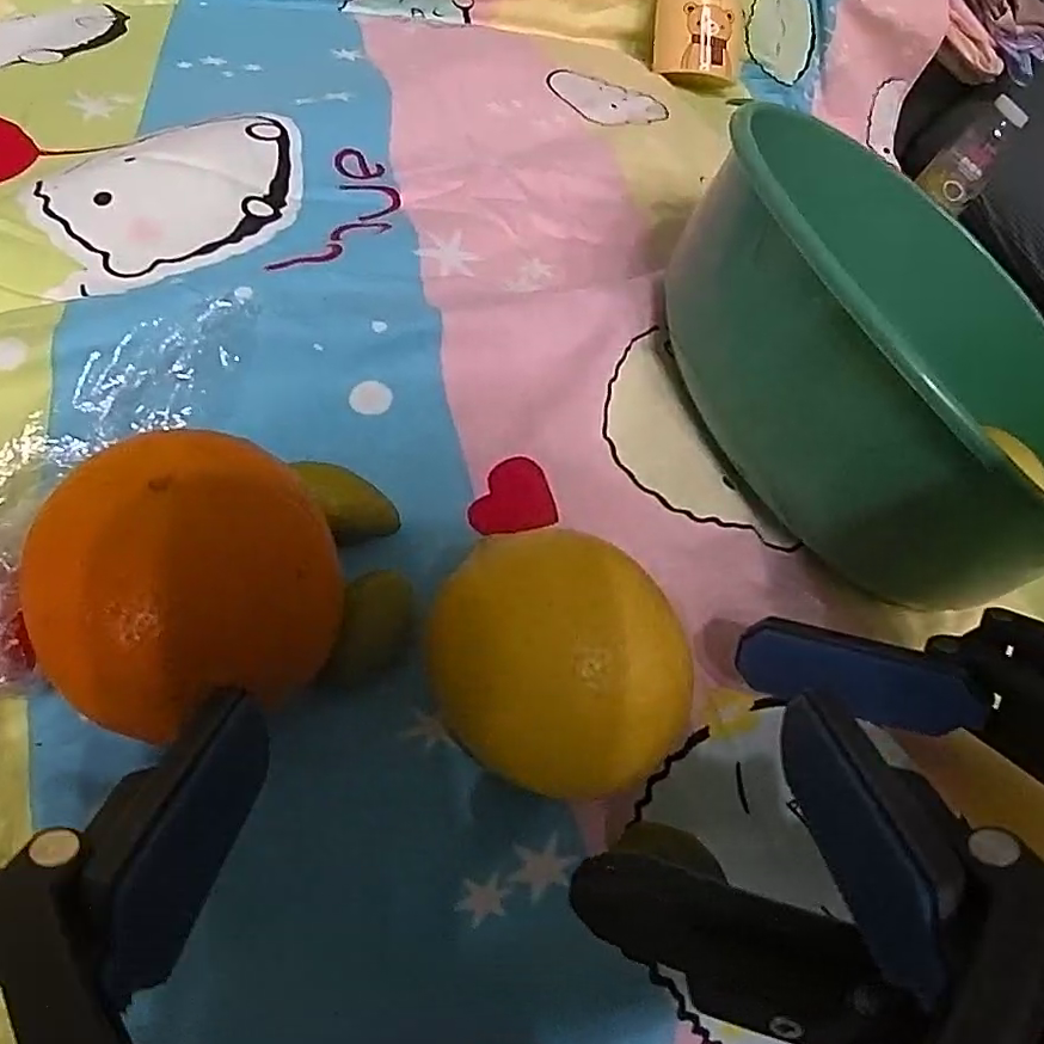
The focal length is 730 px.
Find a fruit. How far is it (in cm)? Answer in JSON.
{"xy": [556, 649], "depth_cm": 13.3}
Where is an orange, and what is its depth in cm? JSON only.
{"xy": [184, 563], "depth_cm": 11.4}
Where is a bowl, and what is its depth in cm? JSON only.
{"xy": [861, 357], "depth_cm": 16.4}
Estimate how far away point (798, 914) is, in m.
0.09
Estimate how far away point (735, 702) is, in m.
0.18
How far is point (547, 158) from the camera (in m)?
0.33
